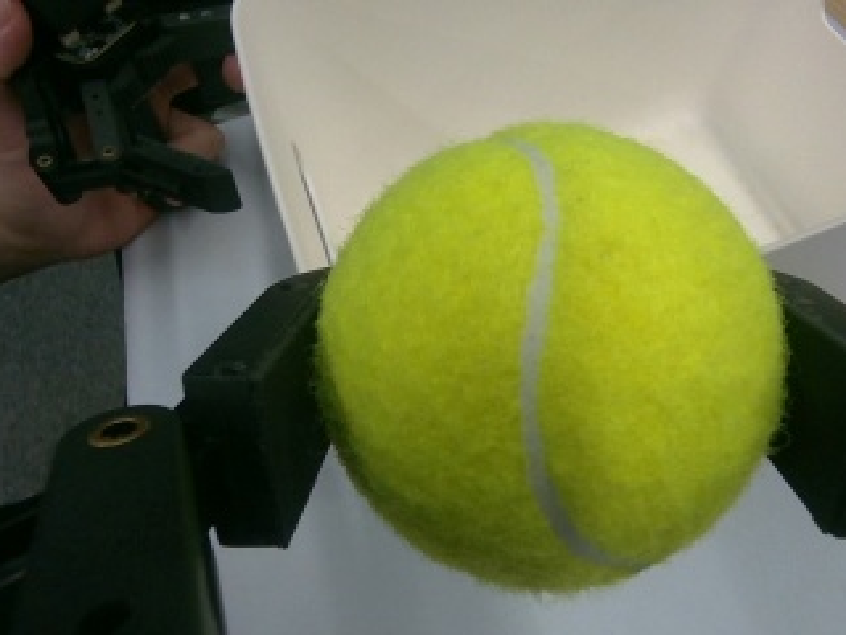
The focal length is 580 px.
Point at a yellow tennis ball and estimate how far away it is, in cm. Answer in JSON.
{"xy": [551, 355], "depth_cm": 6.5}
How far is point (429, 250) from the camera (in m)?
0.07
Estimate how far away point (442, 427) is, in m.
0.07
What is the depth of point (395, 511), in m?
0.08
